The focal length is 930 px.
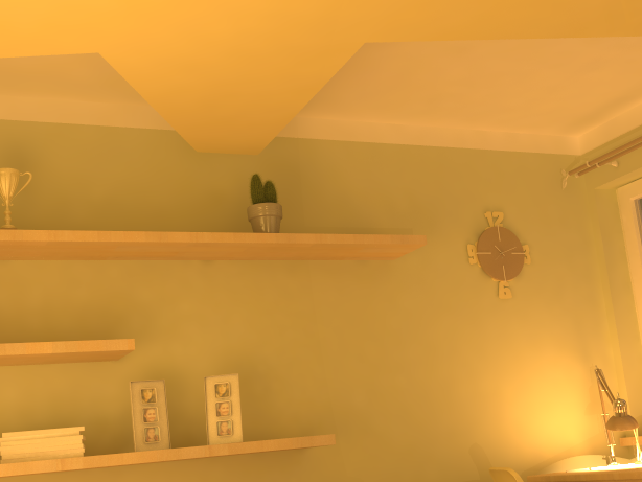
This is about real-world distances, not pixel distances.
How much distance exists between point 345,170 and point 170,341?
114cm

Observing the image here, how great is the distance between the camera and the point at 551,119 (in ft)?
15.0

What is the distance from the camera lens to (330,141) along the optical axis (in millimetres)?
4242

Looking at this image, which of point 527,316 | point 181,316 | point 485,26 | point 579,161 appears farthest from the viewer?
point 579,161

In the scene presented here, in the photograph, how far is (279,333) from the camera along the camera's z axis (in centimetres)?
390

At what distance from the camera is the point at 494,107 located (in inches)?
170

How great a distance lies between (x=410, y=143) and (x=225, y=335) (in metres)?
1.33

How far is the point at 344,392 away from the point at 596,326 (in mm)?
1453

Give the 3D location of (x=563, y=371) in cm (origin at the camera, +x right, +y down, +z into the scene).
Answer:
(117, 63, 446)

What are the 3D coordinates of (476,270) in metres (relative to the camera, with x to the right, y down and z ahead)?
(0.74, 0.14, 4.40)

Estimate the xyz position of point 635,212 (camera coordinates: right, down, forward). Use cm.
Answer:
(159, -14, 468)

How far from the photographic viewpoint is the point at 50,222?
11.9ft

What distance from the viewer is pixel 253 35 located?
2.82 m

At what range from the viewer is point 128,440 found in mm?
3540

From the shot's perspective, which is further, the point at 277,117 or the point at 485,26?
the point at 277,117

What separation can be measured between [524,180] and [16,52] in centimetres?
270

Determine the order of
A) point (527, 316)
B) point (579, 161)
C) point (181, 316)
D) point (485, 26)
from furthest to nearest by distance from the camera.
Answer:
point (579, 161) → point (527, 316) → point (181, 316) → point (485, 26)

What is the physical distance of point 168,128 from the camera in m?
3.93

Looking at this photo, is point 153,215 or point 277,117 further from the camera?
point 153,215

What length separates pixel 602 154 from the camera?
4701 millimetres

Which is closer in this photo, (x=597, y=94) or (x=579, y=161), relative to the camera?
(x=597, y=94)

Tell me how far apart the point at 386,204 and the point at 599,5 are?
164cm

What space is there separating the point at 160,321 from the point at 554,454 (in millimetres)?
1966
